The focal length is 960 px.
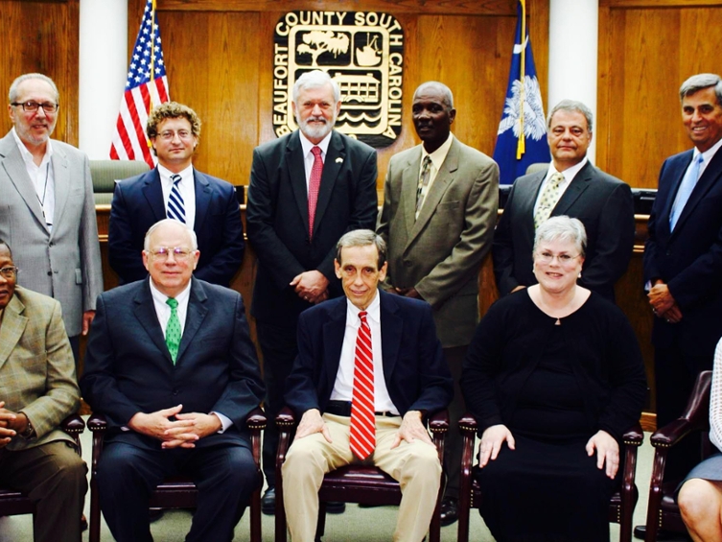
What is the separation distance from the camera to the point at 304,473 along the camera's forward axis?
3119mm

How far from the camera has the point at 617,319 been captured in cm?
327

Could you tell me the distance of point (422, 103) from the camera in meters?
3.82

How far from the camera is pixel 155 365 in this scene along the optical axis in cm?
330

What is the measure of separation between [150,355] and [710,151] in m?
2.21

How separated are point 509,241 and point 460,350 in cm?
50

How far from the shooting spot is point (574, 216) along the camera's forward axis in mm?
3653

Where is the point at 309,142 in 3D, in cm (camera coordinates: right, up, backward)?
(-21, 53, -392)

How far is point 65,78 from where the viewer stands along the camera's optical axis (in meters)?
8.05

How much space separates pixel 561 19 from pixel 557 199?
455cm

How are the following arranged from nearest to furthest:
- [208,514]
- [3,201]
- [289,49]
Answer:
[208,514], [3,201], [289,49]

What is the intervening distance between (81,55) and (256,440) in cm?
543

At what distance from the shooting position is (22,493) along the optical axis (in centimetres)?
307

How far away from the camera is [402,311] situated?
3.44 meters

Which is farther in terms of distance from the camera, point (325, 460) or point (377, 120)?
point (377, 120)

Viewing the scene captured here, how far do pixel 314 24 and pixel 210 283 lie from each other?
195 inches

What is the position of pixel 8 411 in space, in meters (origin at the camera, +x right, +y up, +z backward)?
(-1.15, -0.46, -3.13)

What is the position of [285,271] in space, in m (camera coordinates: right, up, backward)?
(-0.30, 0.00, -3.81)

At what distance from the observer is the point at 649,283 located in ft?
12.4

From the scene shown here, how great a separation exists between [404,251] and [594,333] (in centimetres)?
93

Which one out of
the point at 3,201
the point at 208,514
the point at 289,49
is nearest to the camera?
the point at 208,514

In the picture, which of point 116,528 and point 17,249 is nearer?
point 116,528
